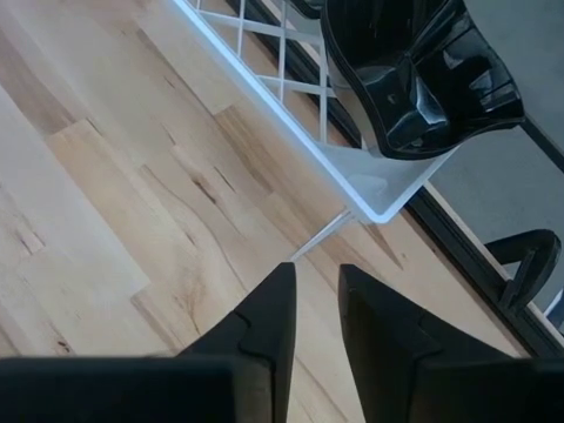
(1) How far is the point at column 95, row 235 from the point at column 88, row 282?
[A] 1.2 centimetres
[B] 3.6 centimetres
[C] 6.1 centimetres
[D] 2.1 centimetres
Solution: B
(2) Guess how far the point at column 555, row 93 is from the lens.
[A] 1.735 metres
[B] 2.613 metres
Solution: A
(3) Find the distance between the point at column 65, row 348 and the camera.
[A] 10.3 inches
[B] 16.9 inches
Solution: A
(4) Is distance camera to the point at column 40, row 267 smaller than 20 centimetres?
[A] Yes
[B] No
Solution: B
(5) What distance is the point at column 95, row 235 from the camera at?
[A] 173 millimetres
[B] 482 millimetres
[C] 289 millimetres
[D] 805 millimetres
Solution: C
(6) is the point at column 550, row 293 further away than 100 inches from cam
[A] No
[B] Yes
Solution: A
